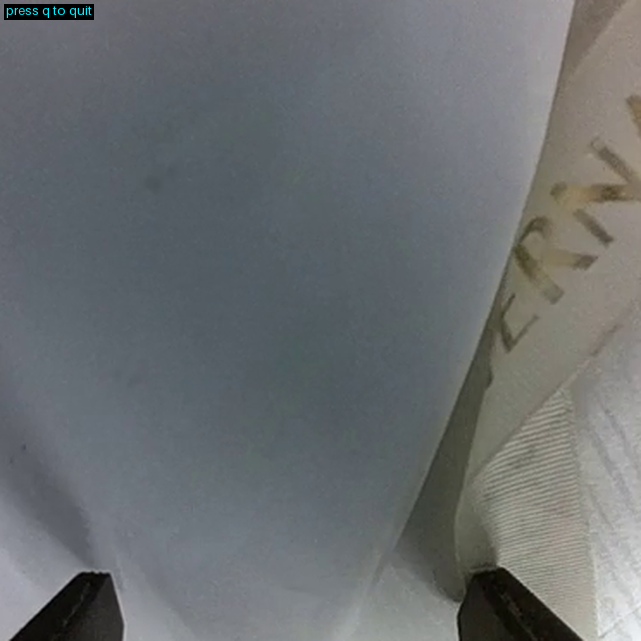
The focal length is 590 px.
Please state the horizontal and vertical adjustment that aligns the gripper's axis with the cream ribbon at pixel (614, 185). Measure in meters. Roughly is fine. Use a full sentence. In its own frame, the gripper should go toward the cream ribbon at pixel (614, 185) by 0.04 m to the right and 0.07 m up.
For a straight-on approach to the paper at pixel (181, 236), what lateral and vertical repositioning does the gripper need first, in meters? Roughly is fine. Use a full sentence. To center the paper at pixel (181, 236) on the tool axis, the gripper moves 0.02 m to the left and 0.06 m up.
